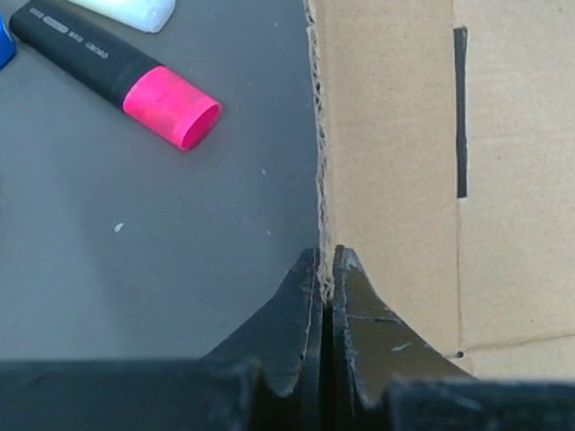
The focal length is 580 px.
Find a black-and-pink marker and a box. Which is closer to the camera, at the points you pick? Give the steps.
Black-and-pink marker: at (101, 60), depth: about 24.6 cm
Box: at (550, 16), depth: about 20.1 cm
Comparison: 20.1 < 24.6
Closer: box
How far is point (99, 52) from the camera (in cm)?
24.7
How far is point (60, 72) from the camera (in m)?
0.259
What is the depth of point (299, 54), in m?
0.275
